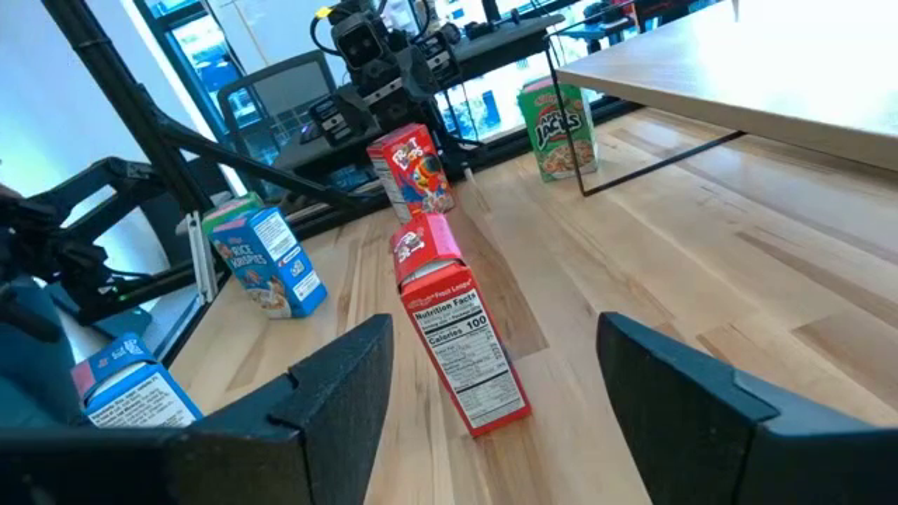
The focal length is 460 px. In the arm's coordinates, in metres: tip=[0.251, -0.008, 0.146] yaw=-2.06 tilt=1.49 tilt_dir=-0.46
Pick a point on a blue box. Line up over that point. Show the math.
Blue box: pixel (129, 390)
Where the gripper would land: below the picture
Error right in the picture ~ -0.221 m
Error up in the picture ~ 0.104 m
Picture right, in the arm's axes = (cos(yaw), sin(yaw)) = (cos(-2.06), sin(-2.06)) = (-0.470, -0.883)
Picture up, in the arm's axes = (-sin(yaw), cos(yaw)) = (0.883, -0.470)
Move = error right * picture right + error up * picture up = -0.221 * (-0.470, -0.883) + 0.104 * (0.883, -0.470) = (0.196, 0.146) m
Target = tip + move = (0.251, -0.008) + (0.196, 0.146) = (0.447, 0.138) m
Distance to move = sqrt(0.196**2 + 0.146**2) = 0.244 m
Lined up before the move (within 0.02 m)? 0.244 >= 0.02, so no
